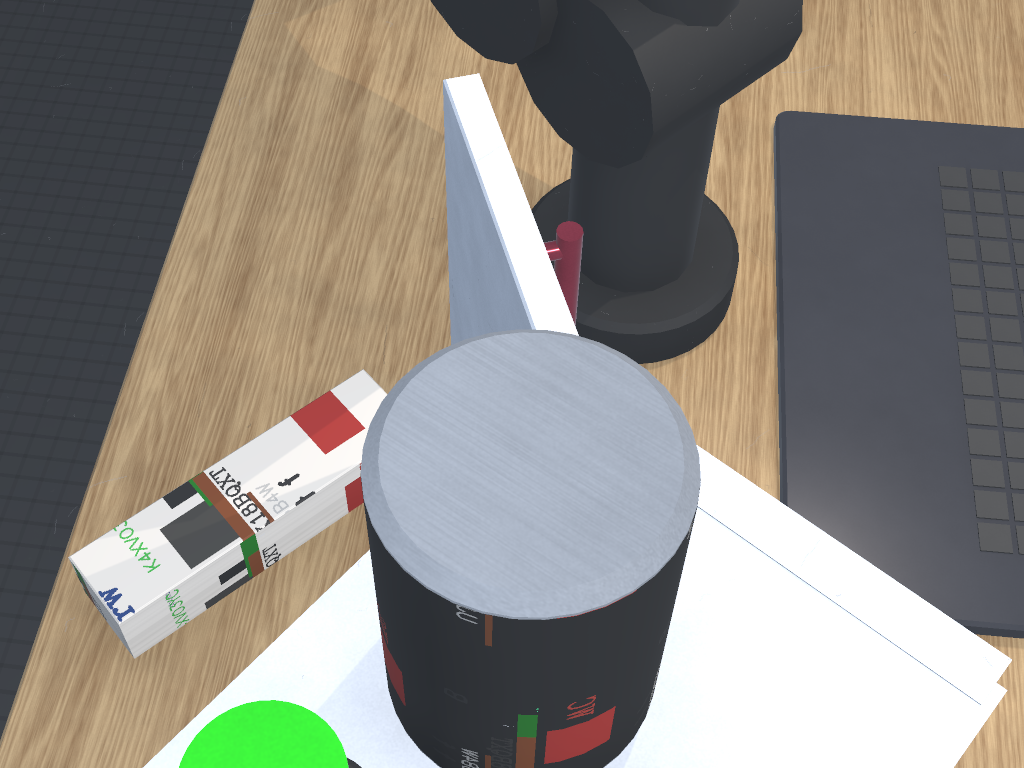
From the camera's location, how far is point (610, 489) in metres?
0.308

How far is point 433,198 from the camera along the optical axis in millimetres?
865

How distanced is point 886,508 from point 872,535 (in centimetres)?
1.8

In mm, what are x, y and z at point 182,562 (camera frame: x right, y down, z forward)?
(-154, 84, 678)

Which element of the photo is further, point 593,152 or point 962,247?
point 962,247

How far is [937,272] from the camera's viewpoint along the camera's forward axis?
2.698 ft

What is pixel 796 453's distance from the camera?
2.460ft

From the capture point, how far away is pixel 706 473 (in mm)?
440

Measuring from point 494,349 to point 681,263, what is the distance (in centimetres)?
46.2

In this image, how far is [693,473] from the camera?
313mm

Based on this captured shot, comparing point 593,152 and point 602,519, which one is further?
point 593,152

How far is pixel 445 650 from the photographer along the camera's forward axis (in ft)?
1.044

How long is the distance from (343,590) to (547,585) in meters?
0.134

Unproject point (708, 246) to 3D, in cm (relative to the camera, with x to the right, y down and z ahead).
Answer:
(10.9, -7.6, 80.1)

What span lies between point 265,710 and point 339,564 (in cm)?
46.6

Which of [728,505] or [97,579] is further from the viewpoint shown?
[97,579]

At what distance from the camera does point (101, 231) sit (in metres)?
1.713

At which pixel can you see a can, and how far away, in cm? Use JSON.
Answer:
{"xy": [527, 547], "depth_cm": 29.9}
